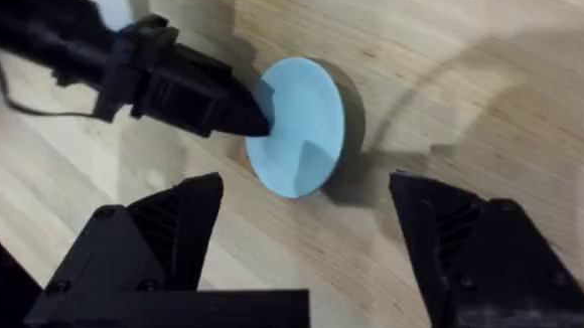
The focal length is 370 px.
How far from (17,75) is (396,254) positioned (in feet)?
1.781

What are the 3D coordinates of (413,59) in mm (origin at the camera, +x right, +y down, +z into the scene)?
(91, -78, 271)

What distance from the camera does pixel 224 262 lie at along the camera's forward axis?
0.390 meters

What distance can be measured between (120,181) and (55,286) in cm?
35.5

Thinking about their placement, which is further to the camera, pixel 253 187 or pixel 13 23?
pixel 253 187

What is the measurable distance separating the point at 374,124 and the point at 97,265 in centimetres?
22.2

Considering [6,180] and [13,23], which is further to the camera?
[6,180]

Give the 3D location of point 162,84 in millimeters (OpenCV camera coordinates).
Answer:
(-89, -55, 256)

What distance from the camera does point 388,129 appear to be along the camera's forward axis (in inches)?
11.31

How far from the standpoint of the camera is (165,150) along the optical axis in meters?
0.404

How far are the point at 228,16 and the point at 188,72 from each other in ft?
0.344

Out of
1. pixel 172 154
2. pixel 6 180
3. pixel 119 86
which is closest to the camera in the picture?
pixel 119 86

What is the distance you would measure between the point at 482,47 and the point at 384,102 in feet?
0.253

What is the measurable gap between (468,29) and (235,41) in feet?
0.652

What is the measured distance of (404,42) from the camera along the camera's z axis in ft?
0.891

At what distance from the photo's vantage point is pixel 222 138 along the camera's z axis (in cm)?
36.5

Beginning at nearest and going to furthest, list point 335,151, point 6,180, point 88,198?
point 335,151 → point 88,198 → point 6,180

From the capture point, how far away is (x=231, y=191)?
1.216 feet

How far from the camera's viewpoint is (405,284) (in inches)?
11.84

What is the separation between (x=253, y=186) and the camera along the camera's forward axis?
35.7 cm

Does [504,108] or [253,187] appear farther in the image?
[253,187]

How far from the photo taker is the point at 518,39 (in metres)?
0.238

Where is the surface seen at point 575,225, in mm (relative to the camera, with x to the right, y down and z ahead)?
(188, 41, 239)
